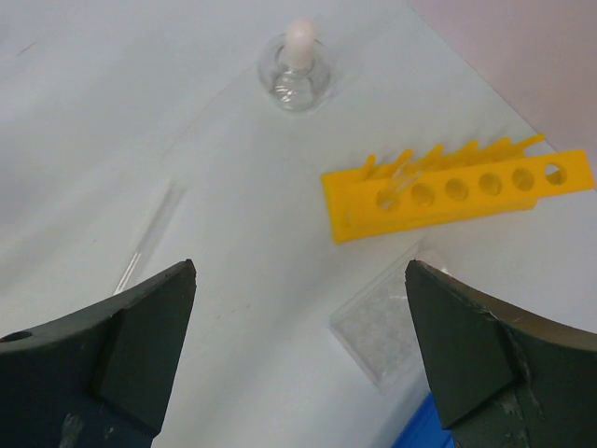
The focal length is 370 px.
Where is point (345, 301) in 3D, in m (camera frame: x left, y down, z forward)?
(-0.046, 0.080, 0.390)

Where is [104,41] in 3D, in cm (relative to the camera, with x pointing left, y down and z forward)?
(23.3, -21.6, 42.2)

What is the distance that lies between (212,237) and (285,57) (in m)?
0.198

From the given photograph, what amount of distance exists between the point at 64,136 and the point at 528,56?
55.9 centimetres

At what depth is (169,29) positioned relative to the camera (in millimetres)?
429

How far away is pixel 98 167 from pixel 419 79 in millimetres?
385

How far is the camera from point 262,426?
1.199 feet

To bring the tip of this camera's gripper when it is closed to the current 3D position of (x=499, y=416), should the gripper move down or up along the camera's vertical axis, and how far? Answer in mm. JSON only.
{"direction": "down", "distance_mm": 25}

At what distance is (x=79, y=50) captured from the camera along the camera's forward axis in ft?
1.373

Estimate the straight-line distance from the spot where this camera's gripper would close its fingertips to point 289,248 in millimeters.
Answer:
247

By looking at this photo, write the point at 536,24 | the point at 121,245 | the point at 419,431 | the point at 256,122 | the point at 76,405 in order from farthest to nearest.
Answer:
the point at 536,24
the point at 256,122
the point at 121,245
the point at 419,431
the point at 76,405

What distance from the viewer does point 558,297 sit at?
1.326ft

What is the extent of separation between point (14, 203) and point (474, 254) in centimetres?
50.6

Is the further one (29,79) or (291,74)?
(29,79)

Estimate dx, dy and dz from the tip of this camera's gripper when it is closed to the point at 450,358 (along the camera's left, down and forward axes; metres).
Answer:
(-0.044, 0.022, -0.044)

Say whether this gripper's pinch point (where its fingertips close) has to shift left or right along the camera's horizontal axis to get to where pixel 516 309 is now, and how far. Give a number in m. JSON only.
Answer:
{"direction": "right", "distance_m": 0.055}

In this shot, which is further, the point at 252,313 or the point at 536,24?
the point at 536,24

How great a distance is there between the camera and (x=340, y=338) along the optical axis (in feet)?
1.257

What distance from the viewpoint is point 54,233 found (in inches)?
15.18

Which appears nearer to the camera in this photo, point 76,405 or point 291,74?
point 76,405

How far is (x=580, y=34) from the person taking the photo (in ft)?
1.502

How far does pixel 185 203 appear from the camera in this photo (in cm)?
39.8

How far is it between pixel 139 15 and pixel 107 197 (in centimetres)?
22.3

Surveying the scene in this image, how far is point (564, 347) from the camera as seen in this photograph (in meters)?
0.060

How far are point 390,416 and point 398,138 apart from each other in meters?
0.304

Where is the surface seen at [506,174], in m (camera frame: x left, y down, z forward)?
(-0.184, -0.047, 0.326)

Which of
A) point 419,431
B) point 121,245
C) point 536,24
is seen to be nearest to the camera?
point 419,431
